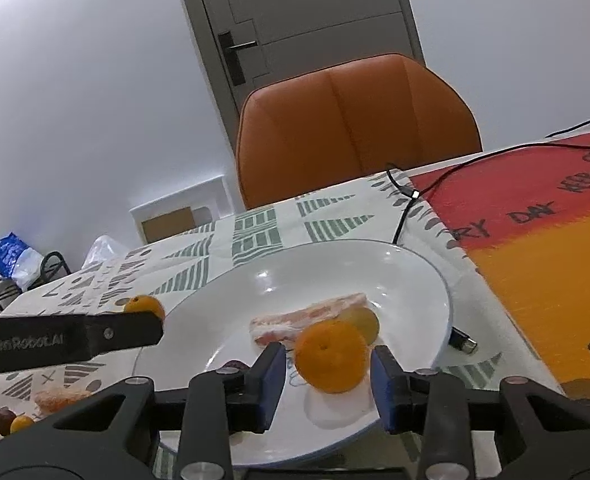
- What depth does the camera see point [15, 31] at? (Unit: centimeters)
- 143.5 centimeters
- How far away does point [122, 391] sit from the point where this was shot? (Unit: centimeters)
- 8.3 centimeters
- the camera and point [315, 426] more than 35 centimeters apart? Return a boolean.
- false
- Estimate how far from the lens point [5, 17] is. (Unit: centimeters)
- 140.1 centimeters
